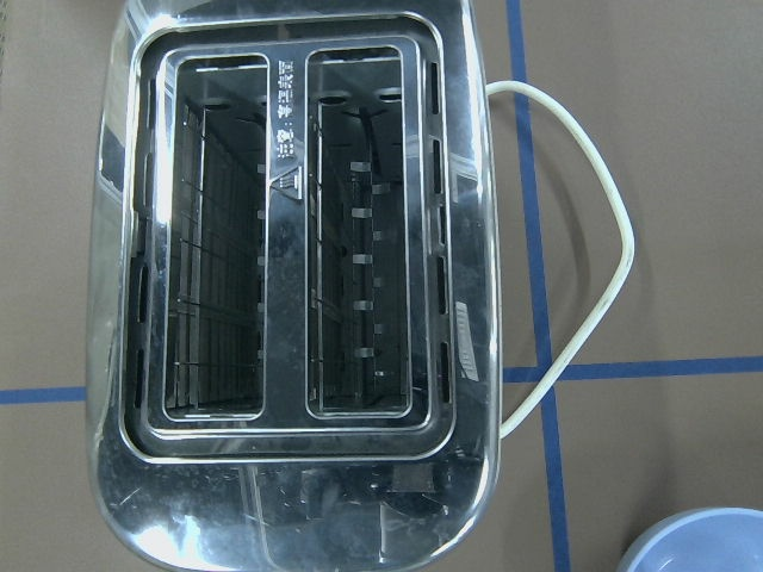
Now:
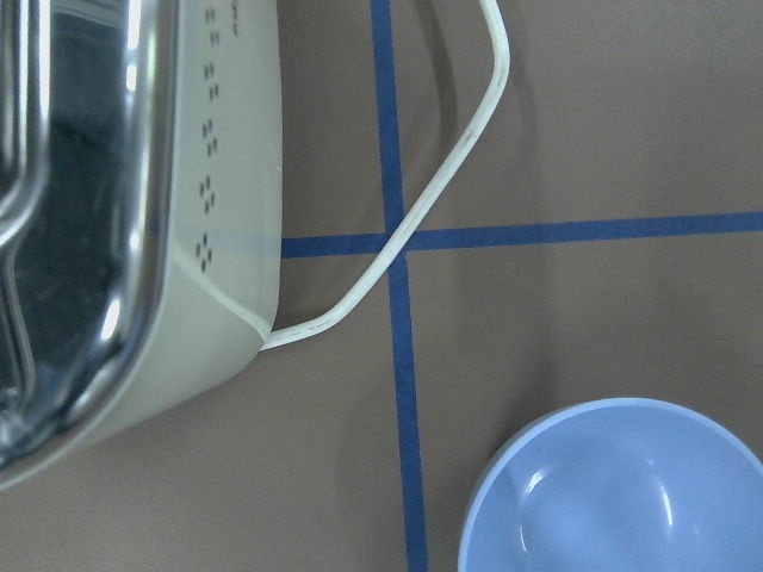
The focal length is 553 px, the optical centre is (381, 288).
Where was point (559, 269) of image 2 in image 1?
[675, 397]
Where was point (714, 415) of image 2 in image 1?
out of view
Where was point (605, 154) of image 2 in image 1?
[708, 307]
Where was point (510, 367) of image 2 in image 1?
[638, 473]
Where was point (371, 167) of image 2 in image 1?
[525, 317]
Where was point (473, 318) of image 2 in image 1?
[607, 434]
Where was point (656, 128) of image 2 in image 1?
[749, 286]
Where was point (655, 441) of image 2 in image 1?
[758, 539]
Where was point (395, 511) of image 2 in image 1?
out of view
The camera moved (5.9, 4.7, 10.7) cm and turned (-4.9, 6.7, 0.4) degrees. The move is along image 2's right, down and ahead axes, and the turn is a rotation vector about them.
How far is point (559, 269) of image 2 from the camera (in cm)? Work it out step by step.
Match in image 1: (675, 397)
Lens distortion: small
Without the rotation = (675, 397) rotated by (4.9, -6.7, -0.4) degrees = (594, 342)
Parallax in y = 342 - 269 = 73 px
Pixels from centre = 342 - 288 = 54 px
Depth = (focal length · move down - pixels from centre · move ahead) / parallax = (553 · 4.7 - 54 · 10.7) / 73 = (2599.1 - 577.8) / 73 = 2021.3 / 73 = 27.7 cm
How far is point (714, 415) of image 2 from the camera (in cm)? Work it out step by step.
Match in image 1: out of view, so can't triangulate
Depth ≈ 27.9 cm
